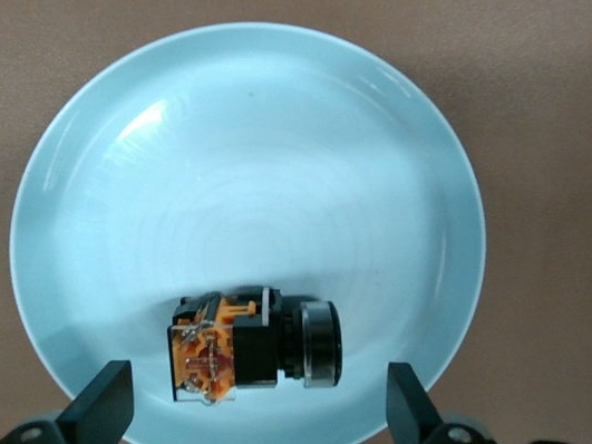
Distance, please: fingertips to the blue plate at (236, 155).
8.9 centimeters

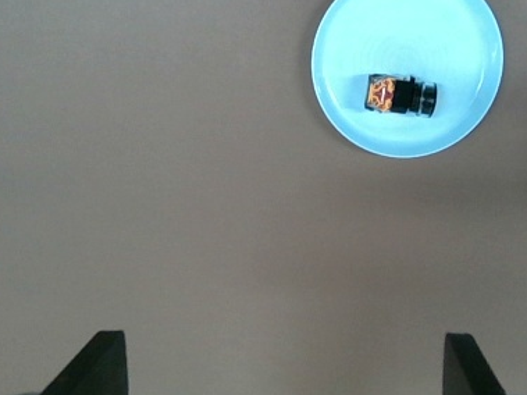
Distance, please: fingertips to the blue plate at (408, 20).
42.1 centimeters

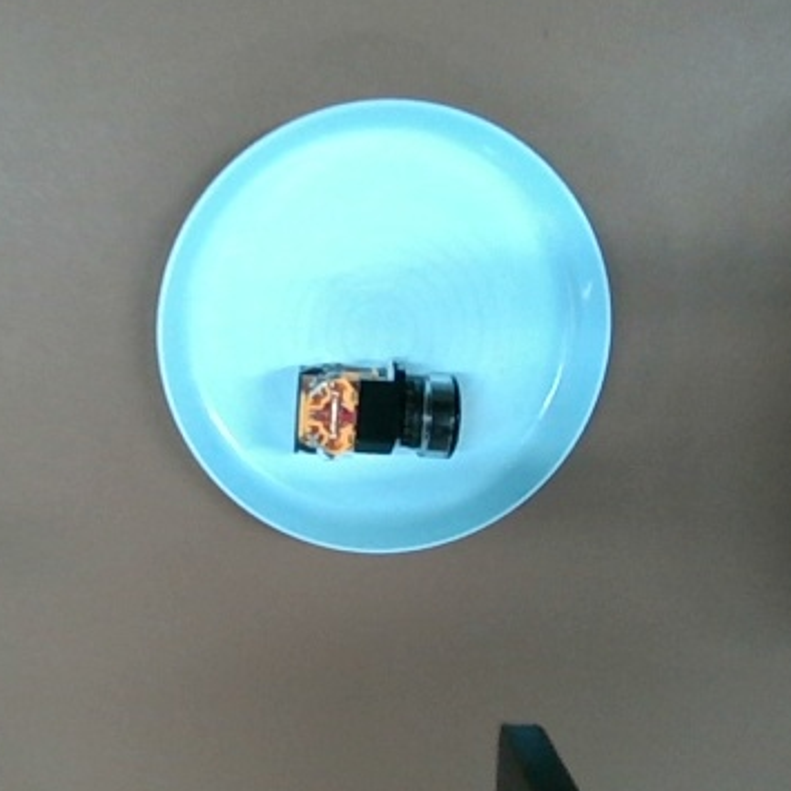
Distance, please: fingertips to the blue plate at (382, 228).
24.8 centimeters

